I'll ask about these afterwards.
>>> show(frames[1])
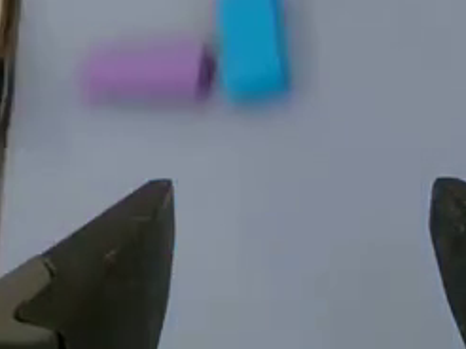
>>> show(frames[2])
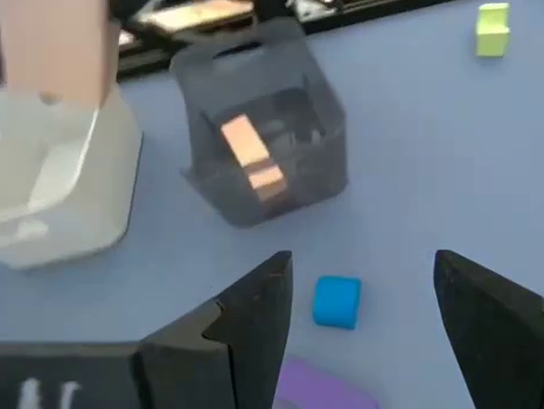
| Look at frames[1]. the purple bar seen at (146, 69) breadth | 0.033m. |
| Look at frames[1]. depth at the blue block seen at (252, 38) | 0.289m. |
